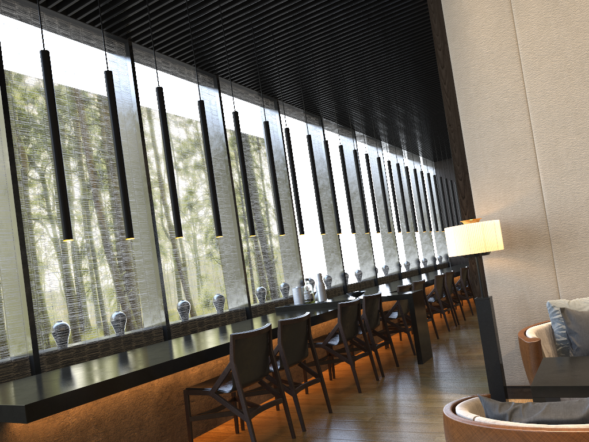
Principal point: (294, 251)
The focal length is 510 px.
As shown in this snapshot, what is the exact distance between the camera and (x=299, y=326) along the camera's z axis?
13.1 feet

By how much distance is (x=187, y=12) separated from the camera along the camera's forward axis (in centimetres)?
471

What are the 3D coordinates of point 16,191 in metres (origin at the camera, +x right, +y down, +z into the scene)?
(-2.33, -0.50, 4.27)

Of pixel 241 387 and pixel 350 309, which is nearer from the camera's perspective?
pixel 241 387

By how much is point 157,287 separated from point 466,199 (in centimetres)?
333

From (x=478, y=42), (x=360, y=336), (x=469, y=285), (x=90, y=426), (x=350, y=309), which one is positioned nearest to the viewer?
(x=90, y=426)

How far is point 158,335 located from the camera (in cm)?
544

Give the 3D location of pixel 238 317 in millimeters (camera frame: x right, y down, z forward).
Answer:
(-726, 865, 6659)

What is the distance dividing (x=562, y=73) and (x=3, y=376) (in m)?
4.75

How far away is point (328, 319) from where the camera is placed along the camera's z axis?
5.36 metres

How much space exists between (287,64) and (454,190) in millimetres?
10067

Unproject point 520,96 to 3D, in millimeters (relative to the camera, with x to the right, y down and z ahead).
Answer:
(1639, -1119, 3696)

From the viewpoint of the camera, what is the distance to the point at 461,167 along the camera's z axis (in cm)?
392

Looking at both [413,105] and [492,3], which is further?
[413,105]

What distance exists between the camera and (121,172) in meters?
3.74

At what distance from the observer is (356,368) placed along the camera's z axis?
5.71m

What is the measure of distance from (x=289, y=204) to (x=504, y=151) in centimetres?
466

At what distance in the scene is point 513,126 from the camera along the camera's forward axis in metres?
3.72

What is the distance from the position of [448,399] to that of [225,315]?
3215mm

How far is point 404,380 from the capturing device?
15.9ft

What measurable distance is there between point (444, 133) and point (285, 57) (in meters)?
6.71

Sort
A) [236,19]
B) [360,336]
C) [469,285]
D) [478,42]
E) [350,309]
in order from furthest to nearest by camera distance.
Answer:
[469,285] → [360,336] → [236,19] → [350,309] → [478,42]

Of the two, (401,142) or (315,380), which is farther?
(401,142)
